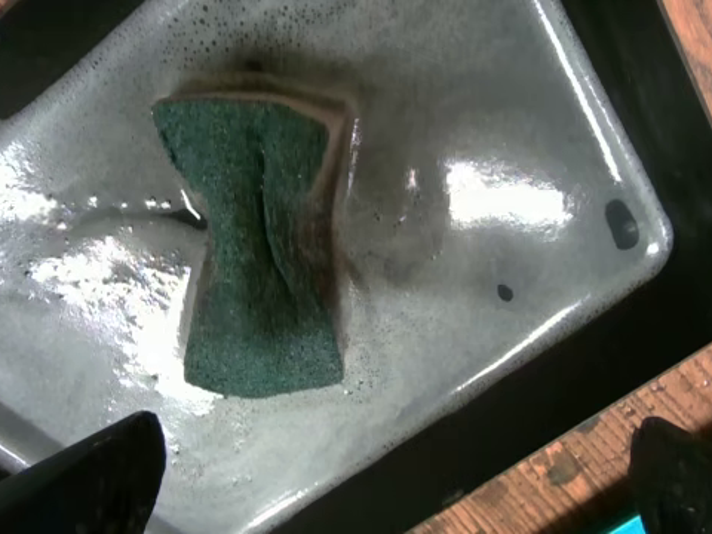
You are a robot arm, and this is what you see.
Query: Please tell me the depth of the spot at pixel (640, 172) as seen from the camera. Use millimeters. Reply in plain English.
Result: From the lens, the spot at pixel (640, 172) is about 158 millimeters away.
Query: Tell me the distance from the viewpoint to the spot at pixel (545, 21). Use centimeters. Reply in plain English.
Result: From the viewpoint of this photo, the spot at pixel (545, 21) is 14.1 centimeters away.
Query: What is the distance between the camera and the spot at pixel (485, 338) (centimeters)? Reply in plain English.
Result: The depth of the spot at pixel (485, 338) is 18.2 centimeters.
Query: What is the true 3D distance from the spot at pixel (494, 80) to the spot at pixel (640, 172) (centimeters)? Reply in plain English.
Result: The distance from the spot at pixel (494, 80) to the spot at pixel (640, 172) is 6.1 centimeters.
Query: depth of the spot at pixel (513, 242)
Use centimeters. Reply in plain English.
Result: In camera coordinates, the spot at pixel (513, 242) has a depth of 16.8 centimeters.
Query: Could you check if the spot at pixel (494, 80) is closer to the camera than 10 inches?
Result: Yes.
